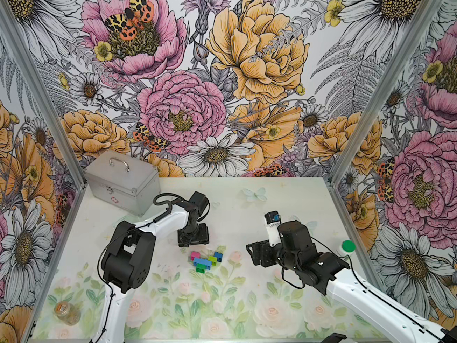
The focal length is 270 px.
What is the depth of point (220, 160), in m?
1.191
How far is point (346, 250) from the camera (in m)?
0.902
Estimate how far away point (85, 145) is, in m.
1.126
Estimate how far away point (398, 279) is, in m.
0.894
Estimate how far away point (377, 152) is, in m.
0.990
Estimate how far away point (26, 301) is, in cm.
87.9
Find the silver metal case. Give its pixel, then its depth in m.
(127, 182), 1.024 m
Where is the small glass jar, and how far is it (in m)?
(65, 312), 0.771 m
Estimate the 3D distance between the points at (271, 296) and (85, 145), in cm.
94.3
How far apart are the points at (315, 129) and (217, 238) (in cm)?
59.3
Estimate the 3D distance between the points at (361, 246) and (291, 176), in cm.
42.2
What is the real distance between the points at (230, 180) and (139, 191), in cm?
46.0
